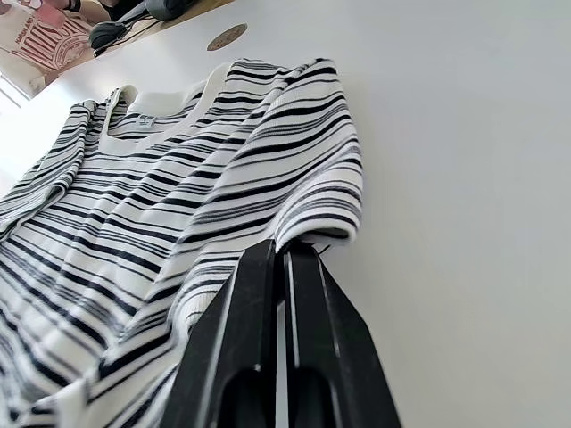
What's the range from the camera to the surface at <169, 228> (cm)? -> 14.4 cm
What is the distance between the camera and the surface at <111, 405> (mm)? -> 82 mm
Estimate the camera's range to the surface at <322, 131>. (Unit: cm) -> 13.5 cm
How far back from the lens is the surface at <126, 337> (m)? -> 0.095 m
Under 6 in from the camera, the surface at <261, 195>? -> yes
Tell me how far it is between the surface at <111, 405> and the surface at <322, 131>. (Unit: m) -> 0.135 m
